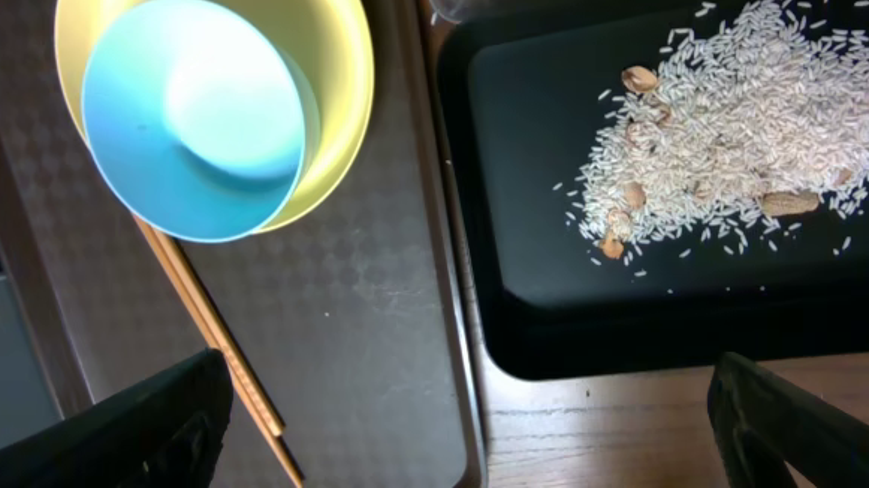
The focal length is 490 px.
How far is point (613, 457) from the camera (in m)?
0.314
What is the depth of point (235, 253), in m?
0.309
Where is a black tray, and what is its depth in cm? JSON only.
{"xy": [579, 321], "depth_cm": 29.1}
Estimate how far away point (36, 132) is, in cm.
30.6
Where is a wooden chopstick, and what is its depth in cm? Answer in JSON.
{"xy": [250, 391], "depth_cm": 32.8}
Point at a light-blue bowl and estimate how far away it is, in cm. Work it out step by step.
Pixel: (193, 119)
Edge pixels: (117, 195), (270, 43)
Size in pixels = √((270 − 117)² + (195 − 43)²) = 216 px
True size ≈ 11.4 cm
Depth = focal length × true size / size in pixels = 490 × 11.4 / 216 = 25.9 cm
